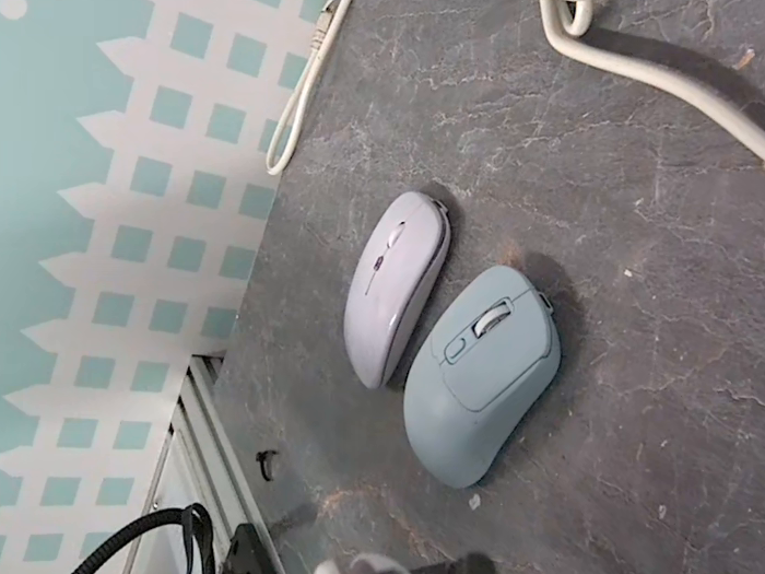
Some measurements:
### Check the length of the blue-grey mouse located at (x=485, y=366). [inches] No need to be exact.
4 inches

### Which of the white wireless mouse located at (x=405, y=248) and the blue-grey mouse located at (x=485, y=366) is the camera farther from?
the white wireless mouse

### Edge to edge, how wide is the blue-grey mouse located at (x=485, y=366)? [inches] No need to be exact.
2 inches

